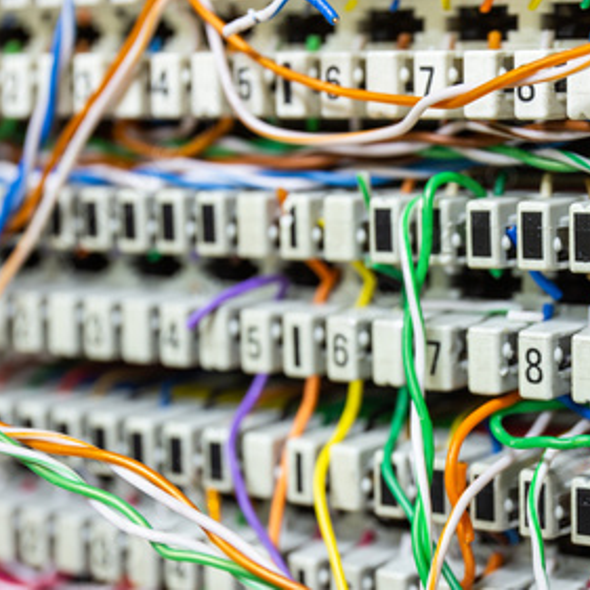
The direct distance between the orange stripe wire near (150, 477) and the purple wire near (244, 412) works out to 16 millimeters.
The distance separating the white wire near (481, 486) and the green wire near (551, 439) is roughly 8 millimeters.
